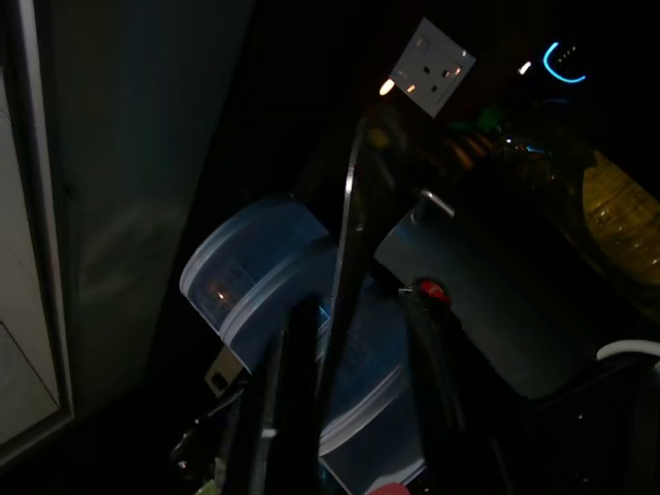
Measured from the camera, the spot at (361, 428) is 0.479 m away.
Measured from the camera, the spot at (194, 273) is 0.572 m away.
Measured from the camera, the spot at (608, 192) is 0.369 m away.
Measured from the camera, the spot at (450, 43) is 0.455 m away.
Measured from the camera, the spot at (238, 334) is 0.540 m away.
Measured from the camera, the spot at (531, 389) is 0.430 m away.
